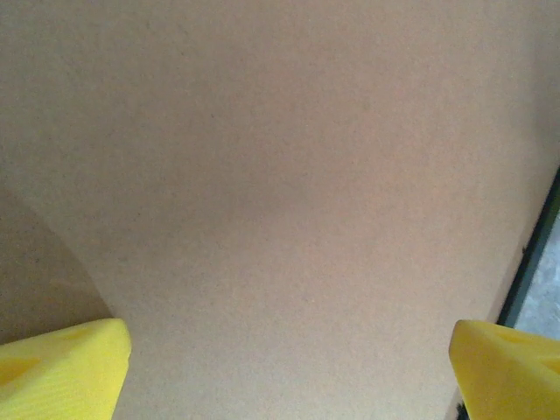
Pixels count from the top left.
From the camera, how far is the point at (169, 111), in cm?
9.8cm.
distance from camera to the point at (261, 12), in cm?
11.3cm.
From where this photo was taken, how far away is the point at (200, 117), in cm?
10.4cm.
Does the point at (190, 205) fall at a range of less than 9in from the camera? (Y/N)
Y.
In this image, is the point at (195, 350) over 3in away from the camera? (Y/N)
Y.
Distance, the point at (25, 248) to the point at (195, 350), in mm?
56mm.
